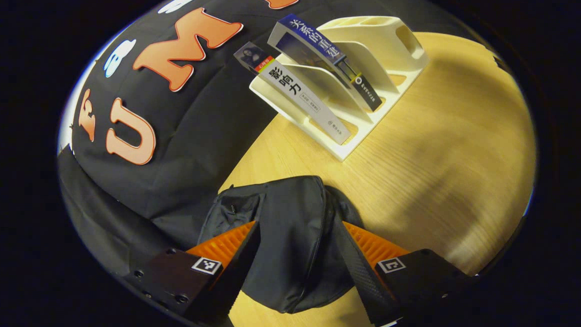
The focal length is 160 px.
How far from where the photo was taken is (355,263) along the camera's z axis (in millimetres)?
80

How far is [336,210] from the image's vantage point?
0.180 m

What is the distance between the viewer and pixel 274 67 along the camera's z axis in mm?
173

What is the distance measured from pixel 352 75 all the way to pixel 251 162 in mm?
469

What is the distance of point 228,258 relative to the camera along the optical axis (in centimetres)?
7.9

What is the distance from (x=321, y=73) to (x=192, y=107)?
20.37 inches

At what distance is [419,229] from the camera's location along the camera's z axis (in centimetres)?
11.3

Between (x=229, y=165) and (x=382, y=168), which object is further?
(x=229, y=165)

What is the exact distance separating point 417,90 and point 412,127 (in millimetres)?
96

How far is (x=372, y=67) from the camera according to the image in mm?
193

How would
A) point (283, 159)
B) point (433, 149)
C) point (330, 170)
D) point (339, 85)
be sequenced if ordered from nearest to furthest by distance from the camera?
point (433, 149)
point (339, 85)
point (330, 170)
point (283, 159)

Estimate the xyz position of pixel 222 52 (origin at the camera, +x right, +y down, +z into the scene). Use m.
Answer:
(-0.240, -0.432, 0.386)

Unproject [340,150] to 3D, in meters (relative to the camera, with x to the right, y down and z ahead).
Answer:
(0.085, -0.024, 0.258)

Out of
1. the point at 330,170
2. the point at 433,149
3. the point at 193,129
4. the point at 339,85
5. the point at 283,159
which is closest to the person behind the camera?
the point at 433,149

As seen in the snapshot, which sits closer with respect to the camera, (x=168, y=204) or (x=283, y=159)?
(x=283, y=159)

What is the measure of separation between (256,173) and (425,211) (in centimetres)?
44.5

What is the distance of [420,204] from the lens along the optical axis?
0.126m

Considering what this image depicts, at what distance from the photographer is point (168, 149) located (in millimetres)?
542

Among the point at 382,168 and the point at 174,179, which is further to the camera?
the point at 174,179

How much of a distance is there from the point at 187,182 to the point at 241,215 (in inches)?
21.22

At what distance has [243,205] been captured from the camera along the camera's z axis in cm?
32.8

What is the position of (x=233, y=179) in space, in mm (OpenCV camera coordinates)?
(-249, 78, 659)

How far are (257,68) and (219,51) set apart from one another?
1.372ft
